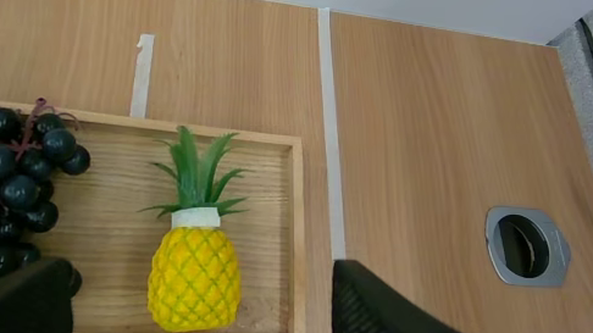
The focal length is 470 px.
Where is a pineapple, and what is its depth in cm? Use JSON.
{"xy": [195, 271], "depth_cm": 28.0}
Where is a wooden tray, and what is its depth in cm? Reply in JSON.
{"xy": [111, 240], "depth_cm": 33.1}
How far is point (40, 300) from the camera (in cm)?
10.1
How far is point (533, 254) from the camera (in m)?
0.412
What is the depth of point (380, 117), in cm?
43.0
